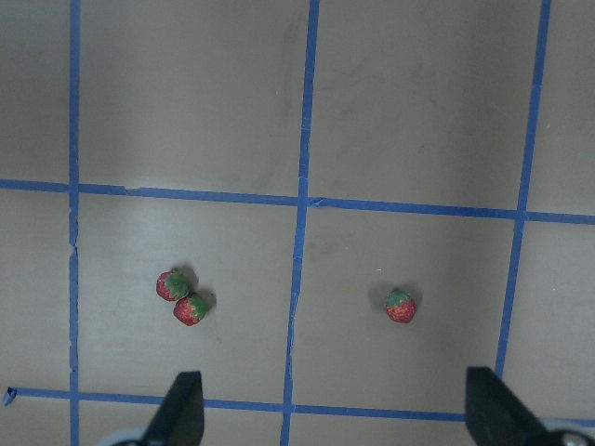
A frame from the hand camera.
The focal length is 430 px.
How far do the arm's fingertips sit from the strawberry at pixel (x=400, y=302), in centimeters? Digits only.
30.8
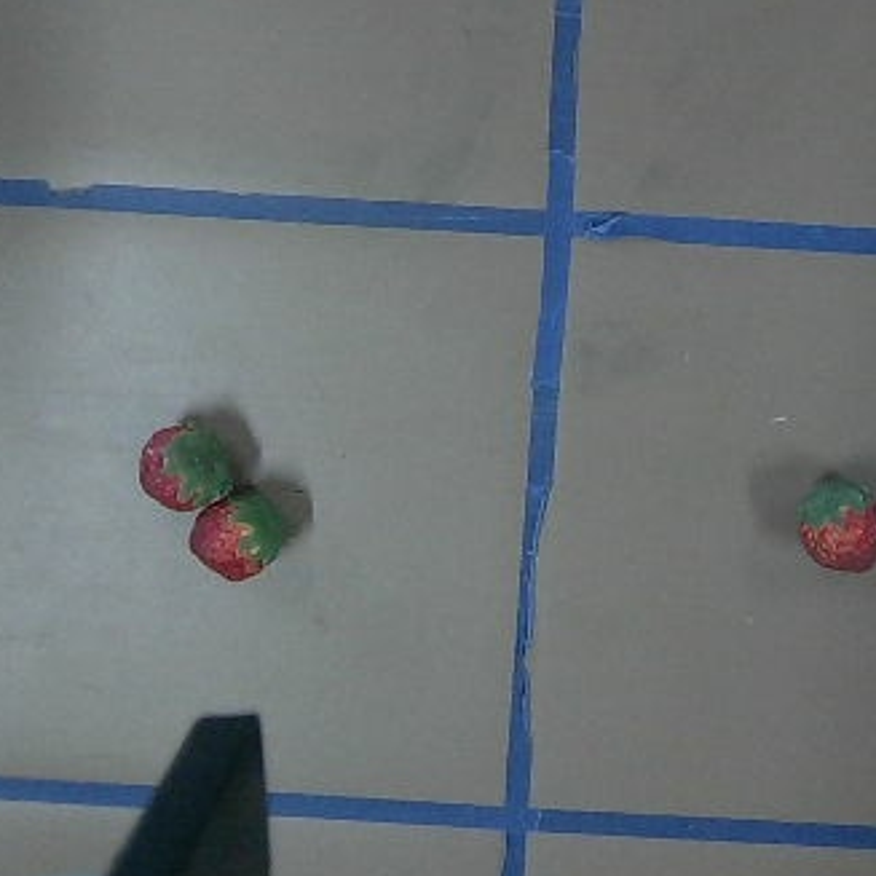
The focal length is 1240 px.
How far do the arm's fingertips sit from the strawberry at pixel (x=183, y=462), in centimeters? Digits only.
32.0
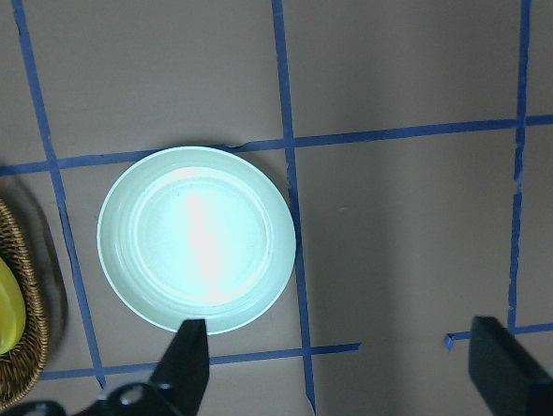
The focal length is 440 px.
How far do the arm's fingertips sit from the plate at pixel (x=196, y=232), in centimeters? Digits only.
32.4
